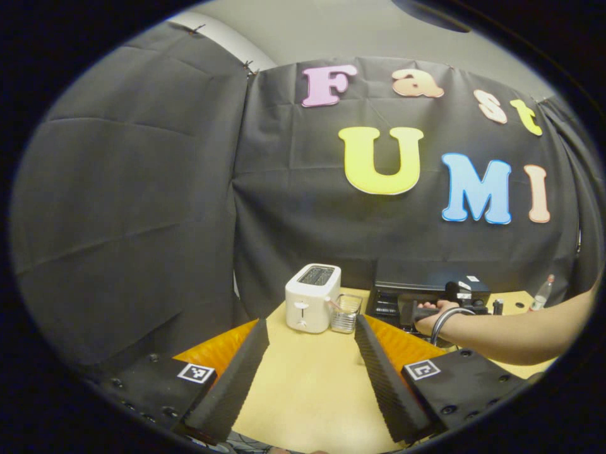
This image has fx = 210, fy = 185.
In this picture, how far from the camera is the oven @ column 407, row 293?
44.4 centimeters.
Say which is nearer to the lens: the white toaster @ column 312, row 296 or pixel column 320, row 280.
The white toaster @ column 312, row 296.
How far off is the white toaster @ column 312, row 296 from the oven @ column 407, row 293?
25.4 centimeters.
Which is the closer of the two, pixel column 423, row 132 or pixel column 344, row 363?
Pixel column 344, row 363.
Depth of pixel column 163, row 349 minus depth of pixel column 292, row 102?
-32.3 centimeters.
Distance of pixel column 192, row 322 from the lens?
64.6 centimeters.
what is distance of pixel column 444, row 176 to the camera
63.5 centimeters.
